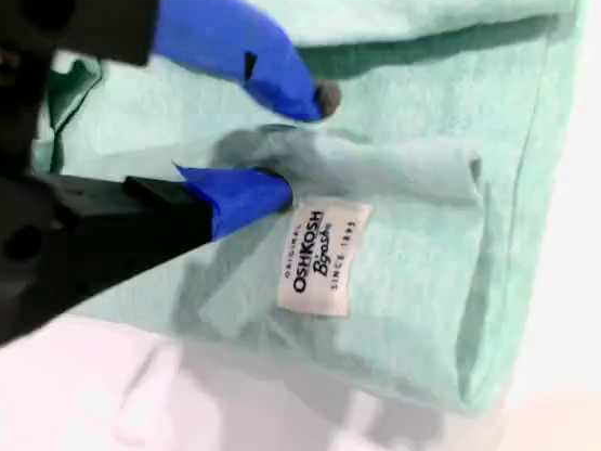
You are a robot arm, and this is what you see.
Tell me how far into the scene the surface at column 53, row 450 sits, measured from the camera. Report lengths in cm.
About 18.7 centimeters
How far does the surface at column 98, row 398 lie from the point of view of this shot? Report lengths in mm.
About 178 millimeters
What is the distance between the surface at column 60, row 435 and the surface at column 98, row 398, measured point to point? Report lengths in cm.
About 2.5 centimeters
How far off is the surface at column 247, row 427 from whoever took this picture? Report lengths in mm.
About 141 millimeters
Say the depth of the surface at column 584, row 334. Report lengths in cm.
About 9.5 centimeters
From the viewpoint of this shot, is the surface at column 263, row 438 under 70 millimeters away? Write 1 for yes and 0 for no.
0
